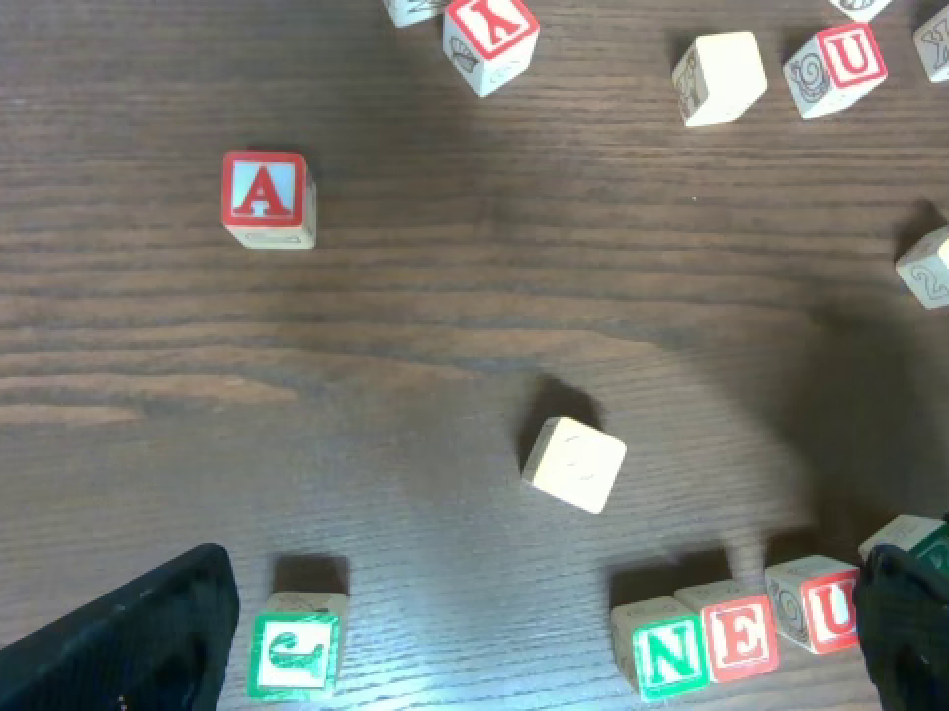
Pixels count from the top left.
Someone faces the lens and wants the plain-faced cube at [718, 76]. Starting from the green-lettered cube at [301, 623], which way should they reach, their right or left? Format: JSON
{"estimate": "left"}

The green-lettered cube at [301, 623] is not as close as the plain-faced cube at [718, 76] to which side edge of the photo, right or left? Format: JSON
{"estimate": "right"}

